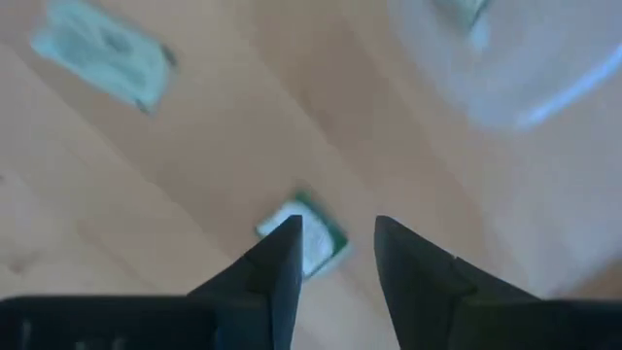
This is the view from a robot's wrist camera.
Question: I need to know: is point (355, 126) over 5 inches from the camera? Return a boolean.
Answer: true

Question: What's the z-distance of point (40, 38) from the camera (inches)? Just the number.
Answer: 5.9

Question: Distance of point (232, 257) relative to point (470, 184) (inches)? Just the number.
Answer: 6.1

Question: Which one's further back, point (561, 308) or point (536, 121)?
Answer: point (536, 121)

